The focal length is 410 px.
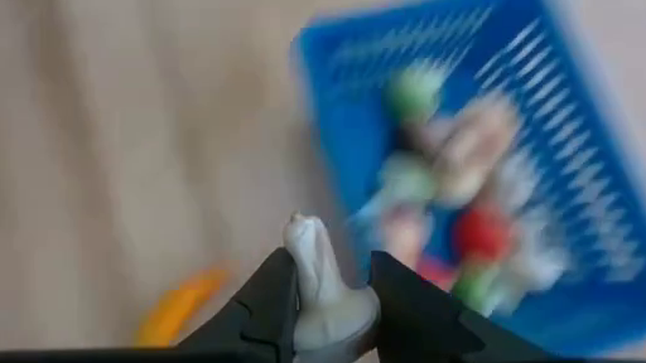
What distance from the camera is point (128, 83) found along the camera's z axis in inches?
8.33

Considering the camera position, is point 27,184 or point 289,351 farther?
point 27,184

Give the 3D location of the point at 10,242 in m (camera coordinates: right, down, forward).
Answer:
(-0.149, 0.029, 0.186)

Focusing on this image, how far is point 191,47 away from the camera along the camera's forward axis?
8.68 inches

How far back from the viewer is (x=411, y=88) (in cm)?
20.0

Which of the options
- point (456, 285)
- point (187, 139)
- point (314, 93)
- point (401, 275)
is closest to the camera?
point (401, 275)

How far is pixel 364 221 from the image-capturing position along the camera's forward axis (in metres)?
0.152

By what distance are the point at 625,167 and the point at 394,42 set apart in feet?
0.352

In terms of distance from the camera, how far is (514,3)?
191 millimetres

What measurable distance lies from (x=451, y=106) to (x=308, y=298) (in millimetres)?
165

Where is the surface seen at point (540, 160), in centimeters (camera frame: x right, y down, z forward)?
(10.5, -1.0, 20.3)

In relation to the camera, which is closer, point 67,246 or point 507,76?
point 67,246

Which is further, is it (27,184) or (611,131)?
(27,184)

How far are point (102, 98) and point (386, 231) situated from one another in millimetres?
159

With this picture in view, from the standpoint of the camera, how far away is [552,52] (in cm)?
18.7

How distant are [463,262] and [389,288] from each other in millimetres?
126

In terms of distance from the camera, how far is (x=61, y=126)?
7.96 inches

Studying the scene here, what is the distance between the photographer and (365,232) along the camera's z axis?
0.499ft

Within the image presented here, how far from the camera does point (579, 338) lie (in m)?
0.154

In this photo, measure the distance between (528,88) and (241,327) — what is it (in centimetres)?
19.0

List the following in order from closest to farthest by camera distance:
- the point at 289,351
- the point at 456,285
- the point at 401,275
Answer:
the point at 289,351, the point at 401,275, the point at 456,285

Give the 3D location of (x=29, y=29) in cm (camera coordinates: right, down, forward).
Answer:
(-15.7, -8.1, 21.3)

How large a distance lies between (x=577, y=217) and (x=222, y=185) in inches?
6.60
